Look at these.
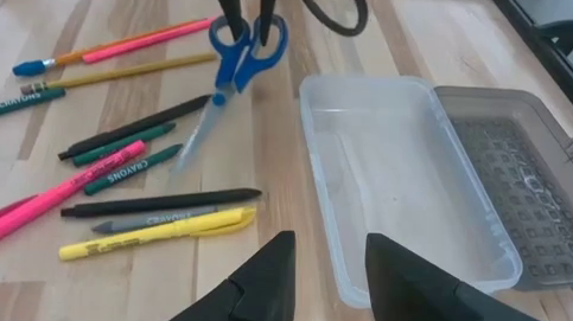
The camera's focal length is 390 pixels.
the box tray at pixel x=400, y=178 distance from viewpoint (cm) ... 34.2
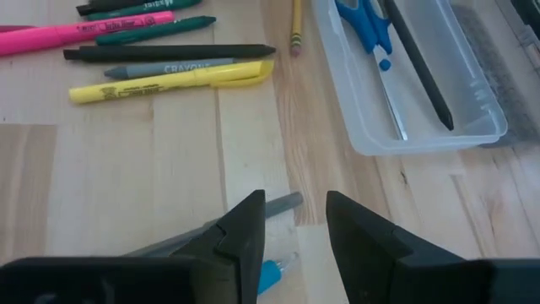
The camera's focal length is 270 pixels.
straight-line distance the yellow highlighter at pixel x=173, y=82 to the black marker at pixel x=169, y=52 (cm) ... 2.7
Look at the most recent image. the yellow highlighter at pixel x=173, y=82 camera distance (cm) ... 18.5
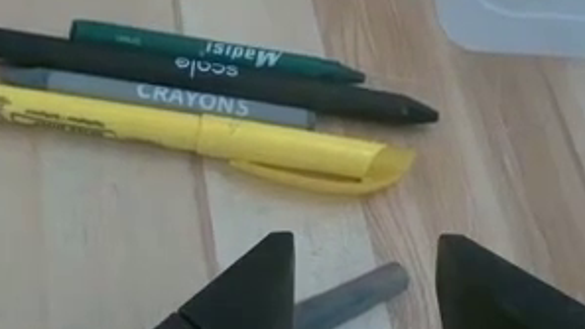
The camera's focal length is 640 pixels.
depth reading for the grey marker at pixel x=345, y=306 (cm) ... 17.1
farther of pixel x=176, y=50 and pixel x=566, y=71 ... pixel x=566, y=71
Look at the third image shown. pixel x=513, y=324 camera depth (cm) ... 7.5
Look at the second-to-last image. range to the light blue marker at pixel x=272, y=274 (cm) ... 15.7
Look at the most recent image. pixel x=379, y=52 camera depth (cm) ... 21.0
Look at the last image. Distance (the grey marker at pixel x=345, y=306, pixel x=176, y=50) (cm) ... 8.7
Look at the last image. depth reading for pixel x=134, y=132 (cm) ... 17.6
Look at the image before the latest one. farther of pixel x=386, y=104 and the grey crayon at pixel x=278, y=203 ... pixel x=386, y=104
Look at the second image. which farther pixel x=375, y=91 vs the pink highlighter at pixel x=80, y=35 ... pixel x=375, y=91
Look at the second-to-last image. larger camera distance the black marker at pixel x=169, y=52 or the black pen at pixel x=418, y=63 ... black pen
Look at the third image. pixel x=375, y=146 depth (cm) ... 18.2
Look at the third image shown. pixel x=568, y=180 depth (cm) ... 20.4
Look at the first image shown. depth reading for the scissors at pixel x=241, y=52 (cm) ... 34.3
